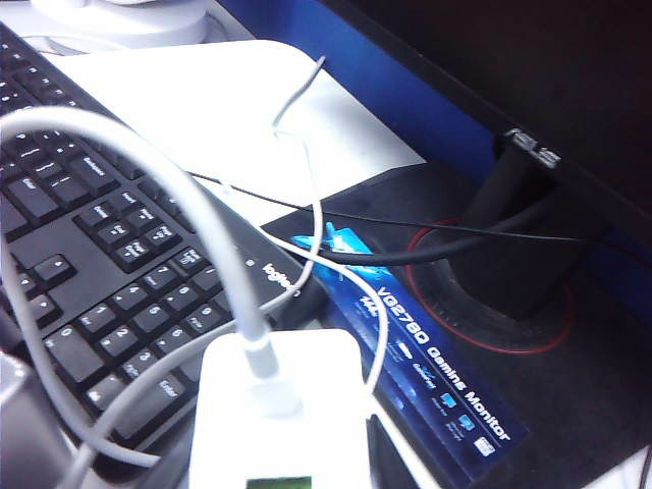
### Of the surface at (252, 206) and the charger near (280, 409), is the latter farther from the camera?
no

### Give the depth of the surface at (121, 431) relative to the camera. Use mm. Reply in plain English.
The surface at (121, 431) has a depth from the camera of 207mm.

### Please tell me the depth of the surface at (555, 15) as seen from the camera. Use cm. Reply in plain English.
The surface at (555, 15) is at a depth of 19.0cm.

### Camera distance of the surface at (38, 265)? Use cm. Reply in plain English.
From the lens, the surface at (38, 265) is about 25.4cm away.

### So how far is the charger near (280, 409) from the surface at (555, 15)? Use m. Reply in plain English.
The straight-line distance between the charger near (280, 409) and the surface at (555, 15) is 0.191m.

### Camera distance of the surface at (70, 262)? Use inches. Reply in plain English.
The camera sees the surface at (70, 262) at a depth of 10.3in.

